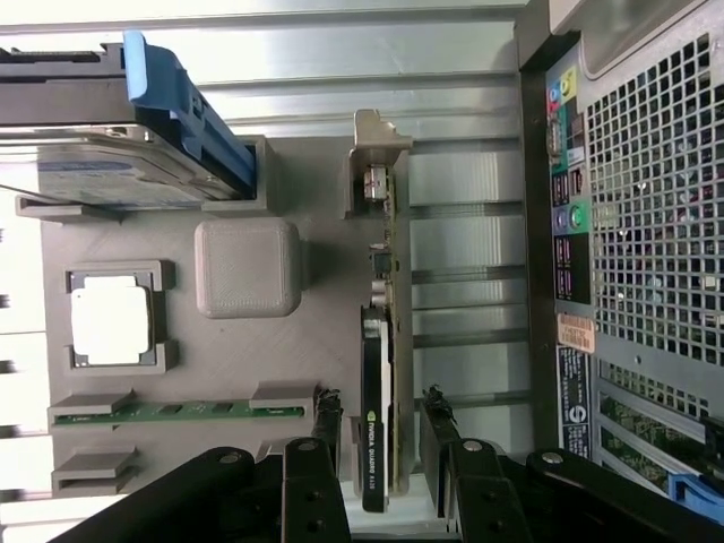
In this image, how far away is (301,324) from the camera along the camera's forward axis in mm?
268

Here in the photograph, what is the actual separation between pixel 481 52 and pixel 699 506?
9.84 inches

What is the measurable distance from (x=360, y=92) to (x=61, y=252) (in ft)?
0.661

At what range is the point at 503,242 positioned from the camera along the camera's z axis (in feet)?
0.903

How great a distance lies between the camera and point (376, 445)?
0.196m

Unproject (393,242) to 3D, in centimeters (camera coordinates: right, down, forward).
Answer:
(1.4, -1.5, 19.3)

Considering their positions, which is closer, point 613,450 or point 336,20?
point 613,450

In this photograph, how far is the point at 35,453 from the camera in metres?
0.272

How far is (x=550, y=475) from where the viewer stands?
9.4 cm

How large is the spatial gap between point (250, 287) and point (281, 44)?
0.202m

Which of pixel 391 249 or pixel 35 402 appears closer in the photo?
pixel 391 249

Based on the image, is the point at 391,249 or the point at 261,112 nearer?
the point at 391,249

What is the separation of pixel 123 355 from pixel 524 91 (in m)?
0.274

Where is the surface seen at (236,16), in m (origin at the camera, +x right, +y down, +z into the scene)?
(-0.075, -0.157, 0.266)

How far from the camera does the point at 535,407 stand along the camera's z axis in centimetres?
26.7

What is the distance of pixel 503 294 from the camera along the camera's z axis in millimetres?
277

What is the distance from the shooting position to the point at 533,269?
25.9cm

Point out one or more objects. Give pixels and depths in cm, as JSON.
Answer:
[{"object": "gpu", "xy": [373, 362], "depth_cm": 19.4}]
